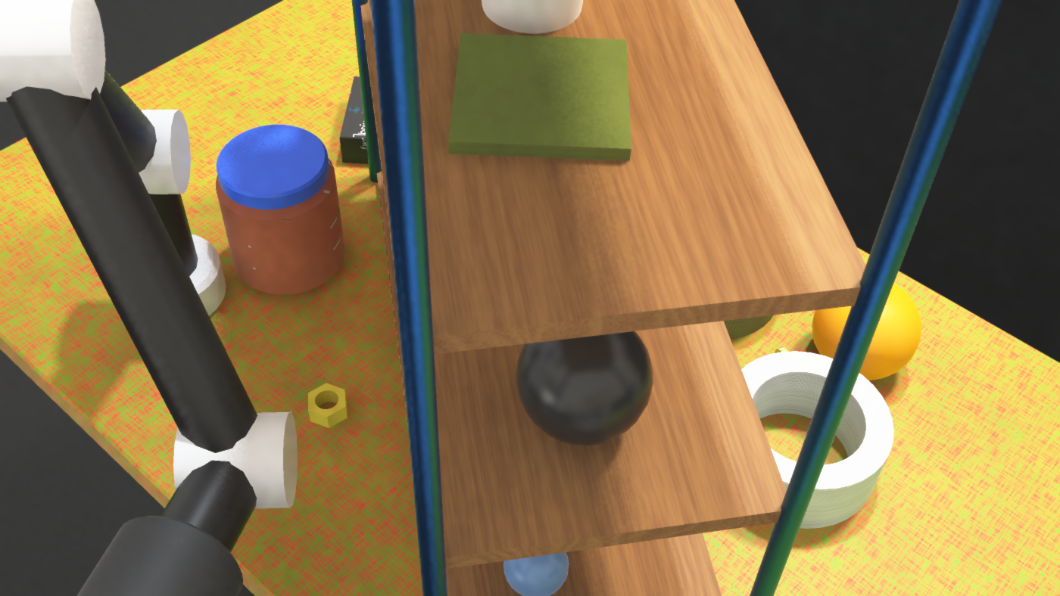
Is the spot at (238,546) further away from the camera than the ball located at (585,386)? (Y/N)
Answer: Y
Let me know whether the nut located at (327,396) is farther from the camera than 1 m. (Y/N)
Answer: N
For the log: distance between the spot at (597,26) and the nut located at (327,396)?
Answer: 0.372 m
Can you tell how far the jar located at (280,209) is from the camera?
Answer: 0.826 m
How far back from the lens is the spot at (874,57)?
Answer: 1.264 m
